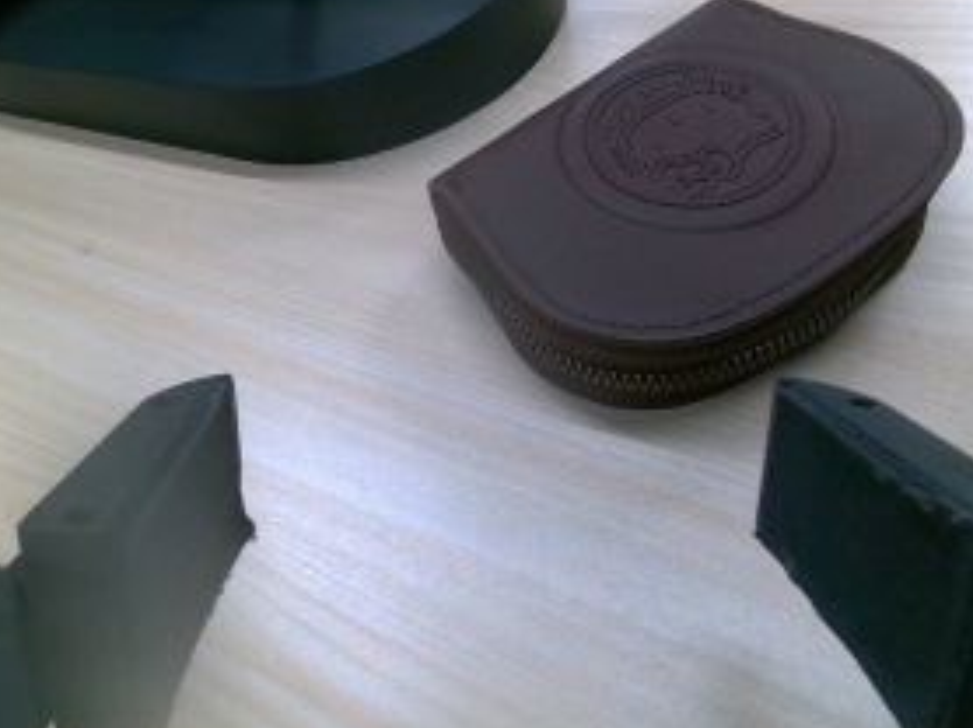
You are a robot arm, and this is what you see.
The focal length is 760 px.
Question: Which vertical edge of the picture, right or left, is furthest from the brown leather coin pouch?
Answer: left

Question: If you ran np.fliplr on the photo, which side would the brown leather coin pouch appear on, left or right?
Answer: left

